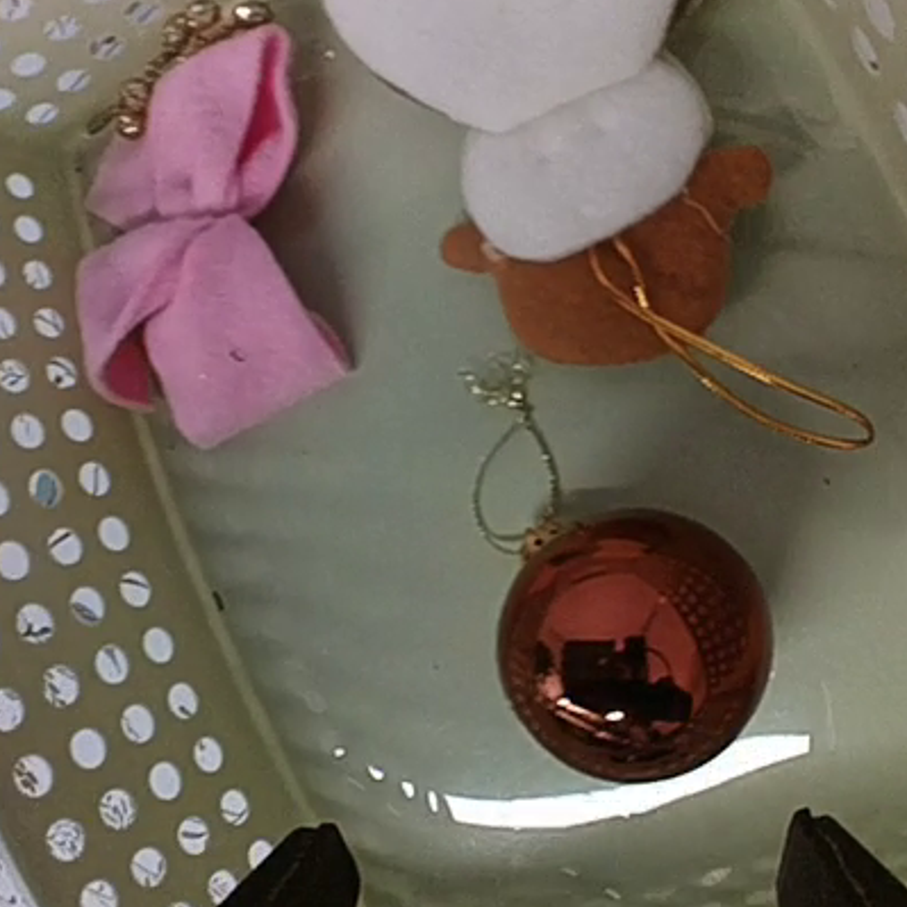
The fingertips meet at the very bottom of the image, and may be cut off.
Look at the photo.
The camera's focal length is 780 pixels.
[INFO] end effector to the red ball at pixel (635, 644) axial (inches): 1.3
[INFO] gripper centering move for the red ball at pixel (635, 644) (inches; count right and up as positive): 0.5, 0.5
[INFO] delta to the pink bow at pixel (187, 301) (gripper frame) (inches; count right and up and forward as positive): -3.1, 2.2, 3.5
